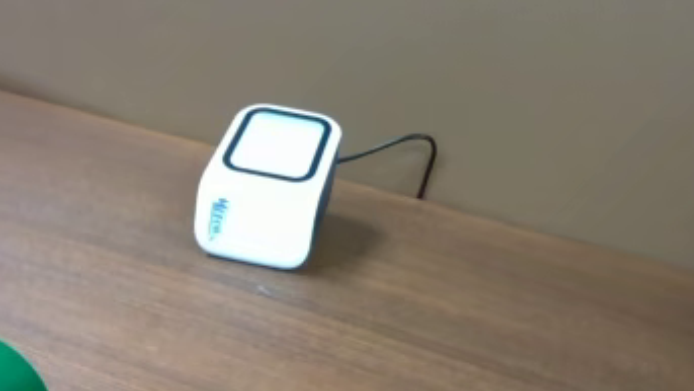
the white barcode scanner how wide
Roughly is fine.
Answer:
Close to 9cm.
